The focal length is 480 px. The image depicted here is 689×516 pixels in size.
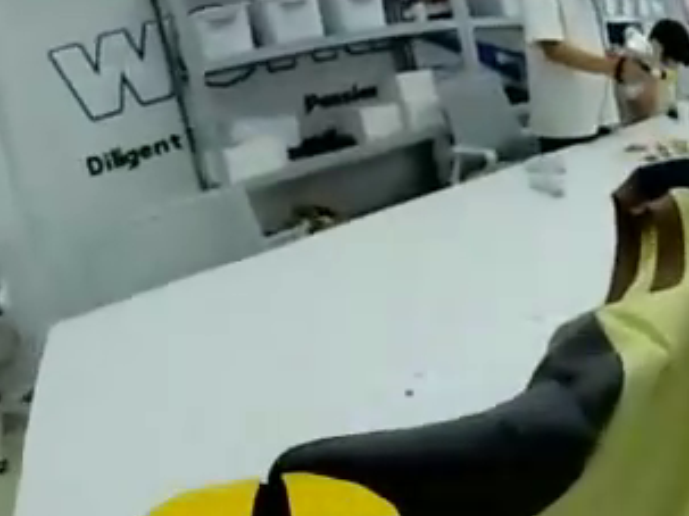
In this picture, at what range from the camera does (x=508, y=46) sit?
3285mm

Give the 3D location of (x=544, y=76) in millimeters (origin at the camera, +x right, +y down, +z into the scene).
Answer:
(702, -602, 1462)

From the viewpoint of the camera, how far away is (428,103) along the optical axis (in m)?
2.466

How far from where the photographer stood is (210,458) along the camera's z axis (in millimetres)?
480

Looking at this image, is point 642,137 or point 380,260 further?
point 642,137

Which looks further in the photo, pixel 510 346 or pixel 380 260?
pixel 380 260

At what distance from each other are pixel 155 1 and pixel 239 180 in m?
1.180

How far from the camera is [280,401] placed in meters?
0.559

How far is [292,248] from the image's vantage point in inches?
40.61

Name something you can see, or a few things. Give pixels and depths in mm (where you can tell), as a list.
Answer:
- garment [653, 446]
- white table [262, 328]: 736 mm

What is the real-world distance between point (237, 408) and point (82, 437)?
212mm

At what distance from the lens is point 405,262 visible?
87.0cm

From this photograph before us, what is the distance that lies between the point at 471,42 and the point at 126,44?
1.865 metres

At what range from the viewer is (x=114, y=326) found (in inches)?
32.61

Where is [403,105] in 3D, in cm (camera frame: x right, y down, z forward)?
(33.1, -79.5, 245.5)

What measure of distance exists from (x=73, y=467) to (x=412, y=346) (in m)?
0.455

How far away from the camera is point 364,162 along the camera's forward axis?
113.43 inches

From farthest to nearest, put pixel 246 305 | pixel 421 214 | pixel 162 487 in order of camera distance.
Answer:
pixel 421 214 → pixel 246 305 → pixel 162 487
